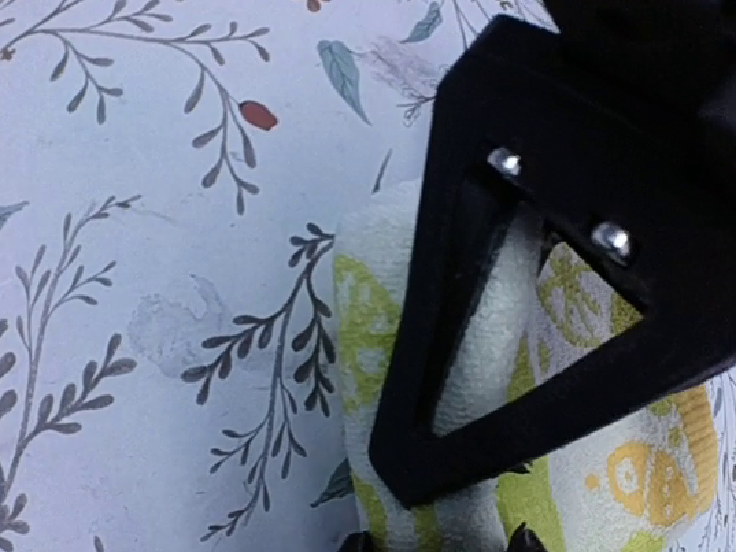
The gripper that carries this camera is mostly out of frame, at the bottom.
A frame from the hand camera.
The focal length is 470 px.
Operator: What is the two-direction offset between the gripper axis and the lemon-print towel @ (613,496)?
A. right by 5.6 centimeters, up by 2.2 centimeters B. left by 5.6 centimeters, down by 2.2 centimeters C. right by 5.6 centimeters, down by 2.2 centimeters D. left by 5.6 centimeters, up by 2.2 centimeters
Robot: C
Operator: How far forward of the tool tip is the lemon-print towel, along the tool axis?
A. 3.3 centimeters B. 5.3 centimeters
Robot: A
